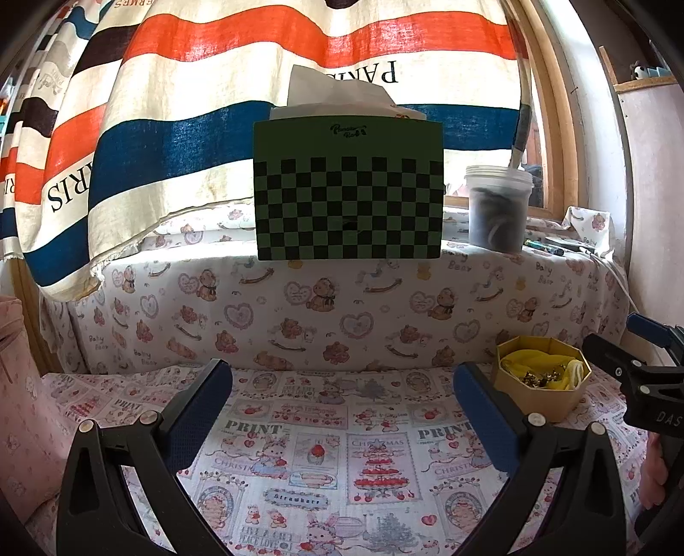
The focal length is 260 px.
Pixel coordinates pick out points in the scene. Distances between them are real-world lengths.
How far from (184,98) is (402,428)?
399 millimetres

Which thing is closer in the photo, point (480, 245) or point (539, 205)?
point (480, 245)

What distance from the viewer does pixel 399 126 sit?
7.75 inches

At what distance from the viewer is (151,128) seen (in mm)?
166

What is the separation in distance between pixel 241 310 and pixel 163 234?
223mm

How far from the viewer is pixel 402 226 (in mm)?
229

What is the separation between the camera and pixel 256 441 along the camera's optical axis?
18.8cm

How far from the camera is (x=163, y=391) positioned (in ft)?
0.80

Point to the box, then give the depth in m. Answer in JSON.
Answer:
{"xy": [540, 396], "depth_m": 0.177}

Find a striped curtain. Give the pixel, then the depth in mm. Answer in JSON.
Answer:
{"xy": [257, 85], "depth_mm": 205}

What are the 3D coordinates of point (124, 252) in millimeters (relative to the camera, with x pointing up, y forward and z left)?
(53, 306, 338)

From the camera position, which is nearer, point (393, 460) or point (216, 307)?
point (393, 460)

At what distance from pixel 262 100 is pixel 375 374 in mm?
330

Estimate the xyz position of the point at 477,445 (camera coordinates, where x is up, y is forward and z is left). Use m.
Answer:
(-0.139, 0.174, -0.119)

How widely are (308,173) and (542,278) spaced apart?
30.0cm

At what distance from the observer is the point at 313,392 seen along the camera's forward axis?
26.1cm

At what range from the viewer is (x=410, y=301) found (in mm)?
275

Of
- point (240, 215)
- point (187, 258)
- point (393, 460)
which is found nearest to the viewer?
point (393, 460)

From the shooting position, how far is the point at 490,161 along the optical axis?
285 mm
